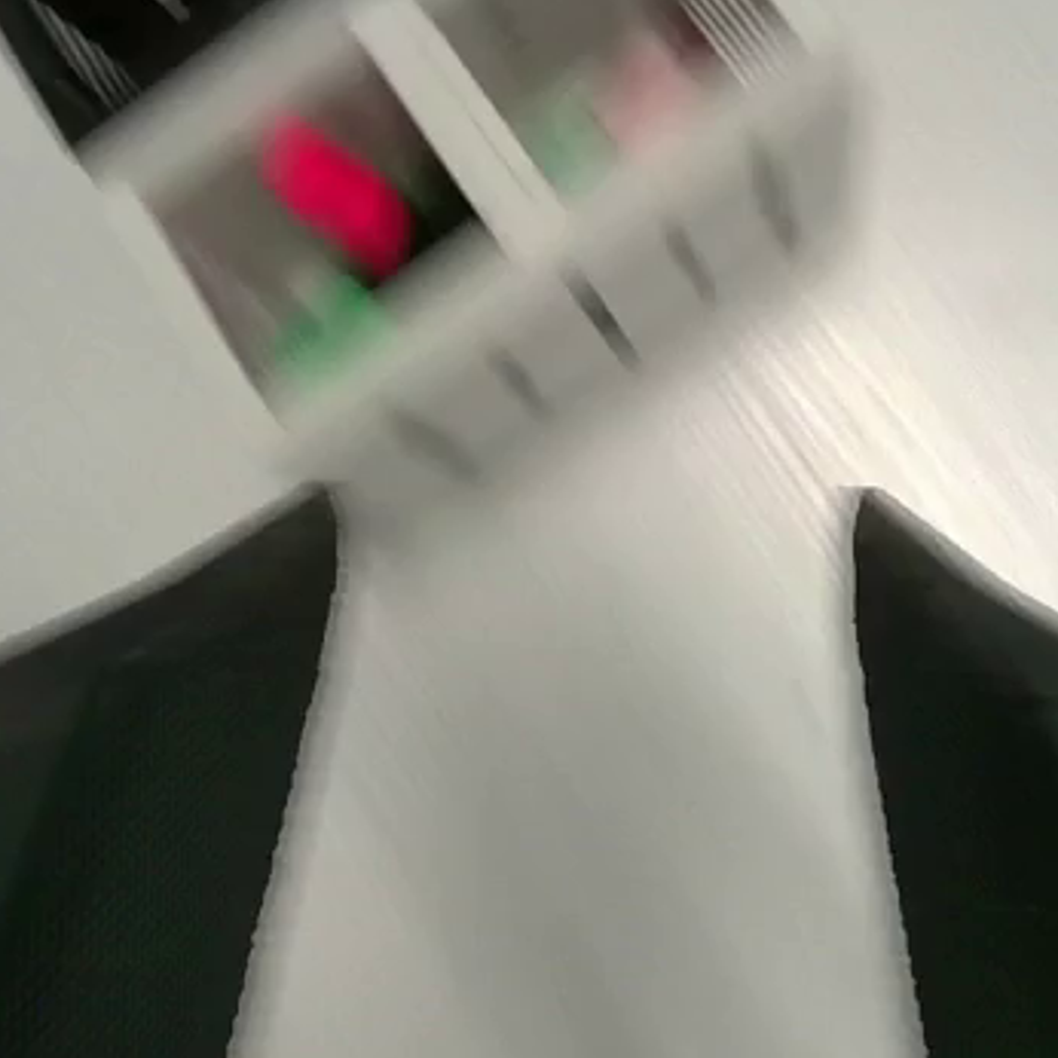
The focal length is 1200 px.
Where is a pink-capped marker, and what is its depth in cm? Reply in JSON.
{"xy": [319, 178], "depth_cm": 35.0}
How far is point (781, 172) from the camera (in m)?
0.37
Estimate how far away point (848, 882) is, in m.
0.38
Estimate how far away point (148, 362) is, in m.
0.46
